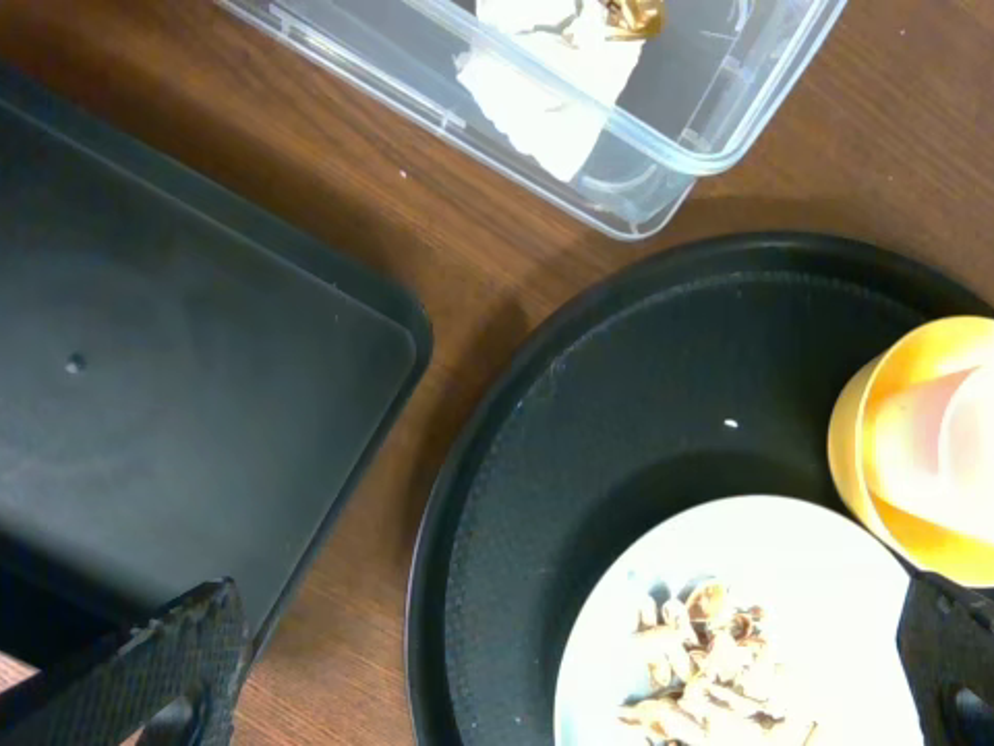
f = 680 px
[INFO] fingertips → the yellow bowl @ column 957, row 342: 27.3cm
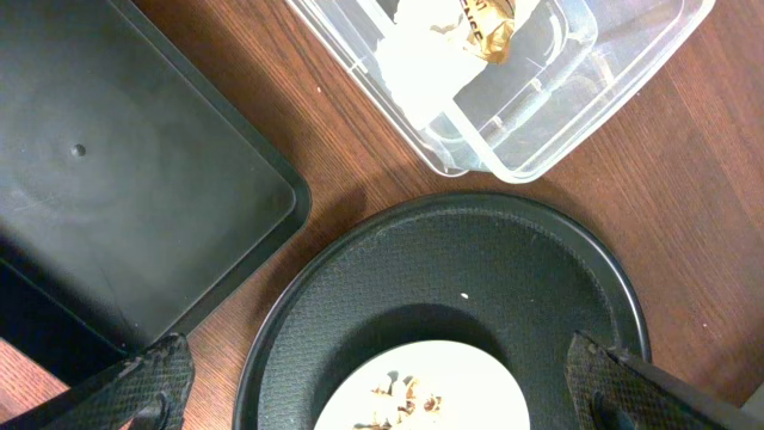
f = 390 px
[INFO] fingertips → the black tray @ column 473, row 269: 24.2cm
